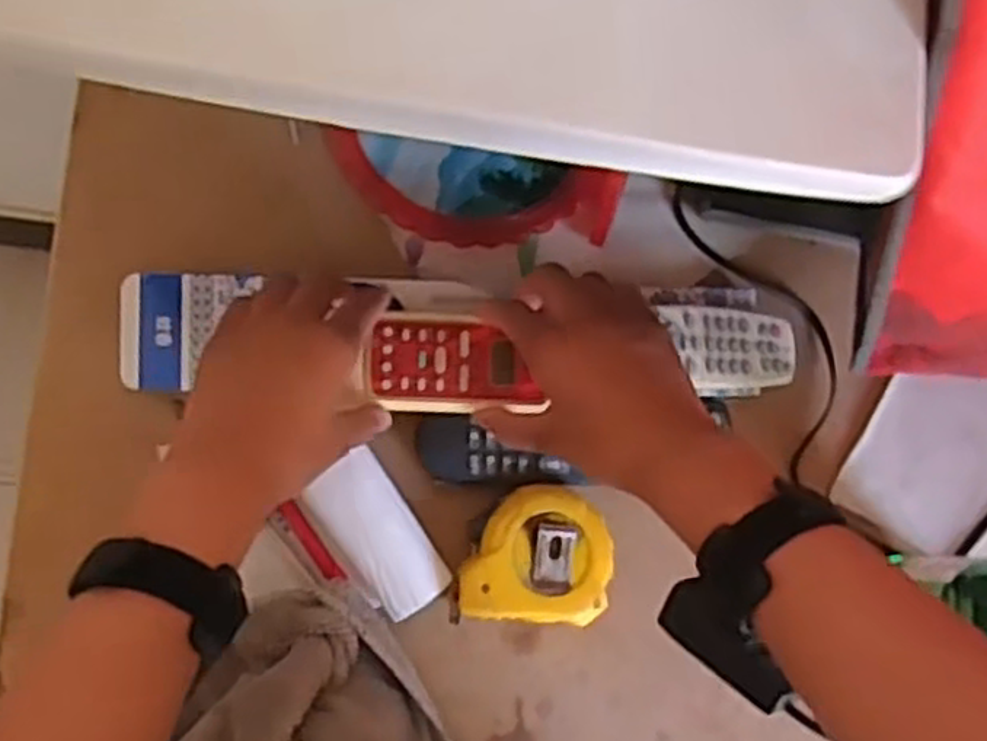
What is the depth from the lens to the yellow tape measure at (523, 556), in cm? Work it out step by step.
Edge pixels: (458, 569), (614, 568)
Actual size parallel to the image plane ≈ 8.8 cm
Size in pixels = √((614 - 458)² + (569 - 568)²) = 156 px
Focal length ≈ 1000 px
Distance = focal length × actual size / size in pixels = 1000 × 8.8 / 156 = 56.4 cm
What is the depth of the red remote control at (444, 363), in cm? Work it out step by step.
Edge pixels: (365, 388), (543, 393)
Actual size parallel to the image plane ≈ 9.8 cm
Size in pixels = √((543 - 365)² + (393 - 388)²) = 178 px
Distance = focal length × actual size / size in pixels = 1000 × 9.8 / 178 = 55.1 cm
